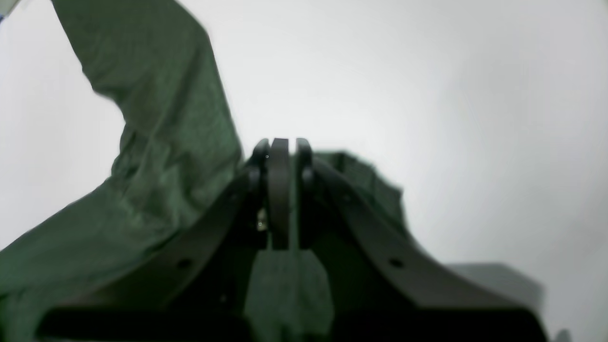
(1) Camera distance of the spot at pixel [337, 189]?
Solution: 3.4 in
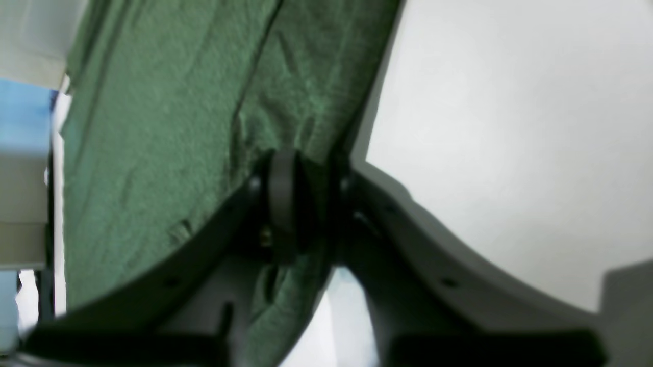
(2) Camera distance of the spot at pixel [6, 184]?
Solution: 20.5 in
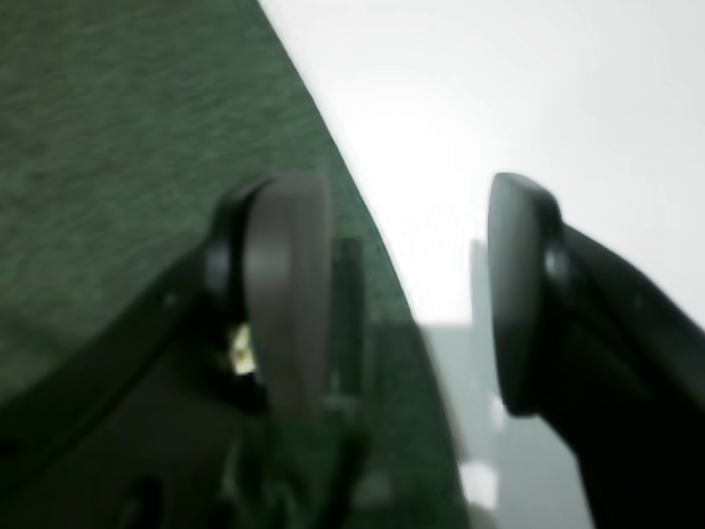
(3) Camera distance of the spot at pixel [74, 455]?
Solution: 2.4 in
